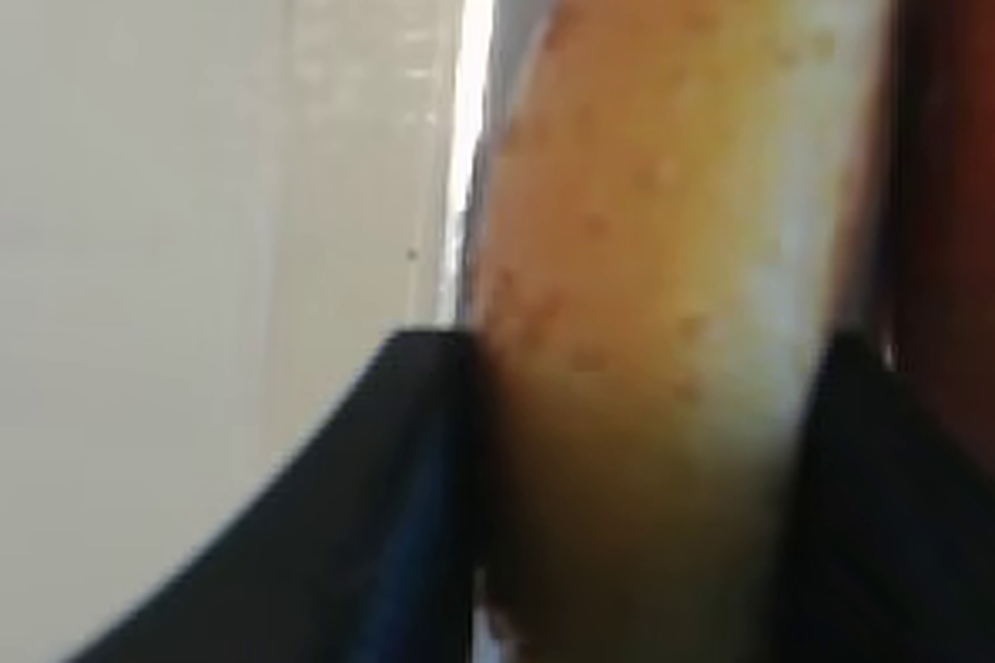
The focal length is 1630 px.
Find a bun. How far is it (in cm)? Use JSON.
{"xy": [691, 149], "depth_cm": 9.9}
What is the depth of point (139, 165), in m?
0.217
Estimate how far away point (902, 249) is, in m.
0.121
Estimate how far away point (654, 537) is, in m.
0.100
